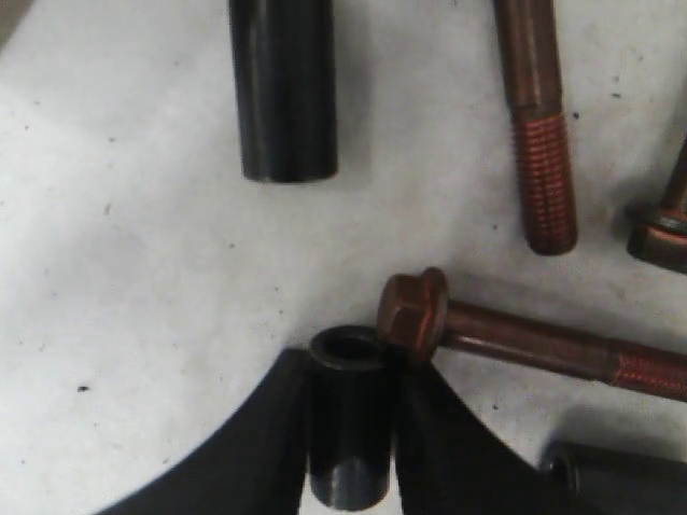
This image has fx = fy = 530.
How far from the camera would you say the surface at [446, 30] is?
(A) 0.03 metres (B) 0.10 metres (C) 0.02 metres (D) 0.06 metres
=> (B) 0.10 metres
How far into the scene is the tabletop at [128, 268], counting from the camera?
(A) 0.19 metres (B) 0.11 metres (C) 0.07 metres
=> (B) 0.11 metres
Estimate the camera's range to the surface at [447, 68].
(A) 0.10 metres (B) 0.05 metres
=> (A) 0.10 metres
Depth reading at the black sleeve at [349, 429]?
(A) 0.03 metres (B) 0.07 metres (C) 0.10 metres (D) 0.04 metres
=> (C) 0.10 metres
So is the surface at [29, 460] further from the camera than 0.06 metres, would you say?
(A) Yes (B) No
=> (A) Yes
